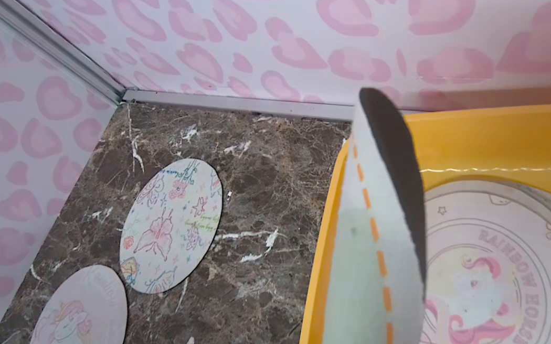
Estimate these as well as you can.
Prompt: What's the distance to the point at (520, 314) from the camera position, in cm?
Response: 24.3 centimeters.

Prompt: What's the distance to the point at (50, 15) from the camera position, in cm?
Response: 62.8 centimeters.

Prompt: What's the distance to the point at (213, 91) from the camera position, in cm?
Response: 61.1 centimeters.

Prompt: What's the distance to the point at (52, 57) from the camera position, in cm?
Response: 68.3 centimeters.

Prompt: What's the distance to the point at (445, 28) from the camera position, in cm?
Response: 30.6 centimeters.

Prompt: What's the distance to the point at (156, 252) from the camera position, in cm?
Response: 50.4 centimeters.

